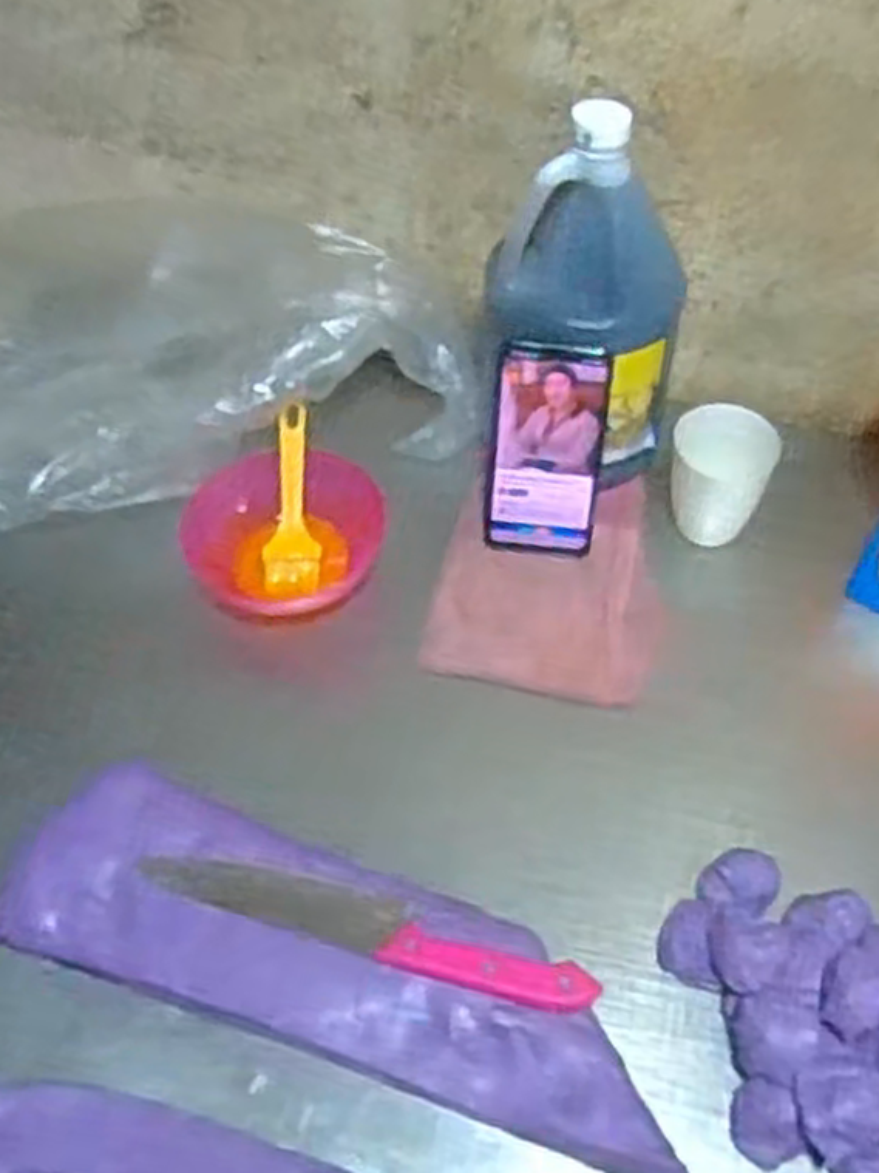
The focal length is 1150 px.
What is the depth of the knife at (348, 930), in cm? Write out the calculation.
Edges: (146, 858), (593, 1005)
Physical size across the line of sight ~ 26.7 cm
Size in the image = sqrt((593 - 146)**2 + (1005 - 858)**2) = 471 px
Distance = focal length * physical size / size in the image = 1150 * 26.7 / 471 = 65.2 cm
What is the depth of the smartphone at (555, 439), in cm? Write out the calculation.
Edges: (555, 347), (534, 551)
Physical size across the line of sight ~ 14.9 cm
Size in the image = sqrt((555 - 534)**2 + (551 - 347)**2) = 205 px
Distance = focal length * physical size / size in the image = 1150 * 14.9 / 205 = 83.6 cm
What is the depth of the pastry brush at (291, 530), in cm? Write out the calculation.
Edges: (292, 402), (292, 586)
Physical size across the line of sight ~ 13.6 cm
Size in the image = 586 - 402 = 184 px
Distance = focal length * physical size / size in the image = 1150 * 13.6 / 184 = 85.0 cm
